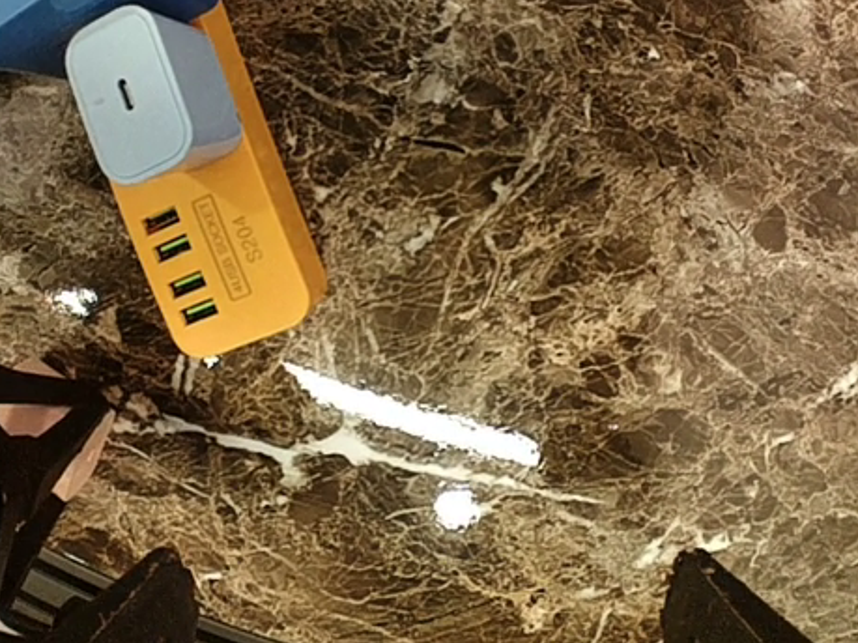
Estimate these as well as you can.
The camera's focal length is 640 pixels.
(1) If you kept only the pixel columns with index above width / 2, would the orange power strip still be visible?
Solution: No.
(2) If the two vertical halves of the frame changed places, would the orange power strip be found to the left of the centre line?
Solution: No.
